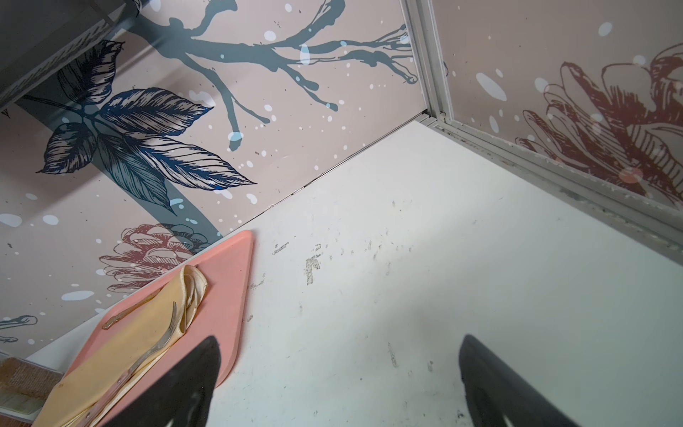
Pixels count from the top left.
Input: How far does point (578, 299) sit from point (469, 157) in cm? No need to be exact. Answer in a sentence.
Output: It's about 21 centimetres.
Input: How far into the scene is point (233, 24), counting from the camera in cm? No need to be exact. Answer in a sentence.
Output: It's roughly 40 centimetres from the lens.
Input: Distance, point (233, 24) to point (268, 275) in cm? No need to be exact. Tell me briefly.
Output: 40 centimetres or so.
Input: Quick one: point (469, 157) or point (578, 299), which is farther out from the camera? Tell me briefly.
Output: Point (469, 157), I'd say.
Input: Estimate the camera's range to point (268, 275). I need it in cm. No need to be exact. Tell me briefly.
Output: Maybe 37 centimetres.
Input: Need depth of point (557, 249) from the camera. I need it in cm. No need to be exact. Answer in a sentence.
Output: It's about 22 centimetres away.
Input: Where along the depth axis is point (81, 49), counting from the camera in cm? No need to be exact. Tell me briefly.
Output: Depth: 27 centimetres.
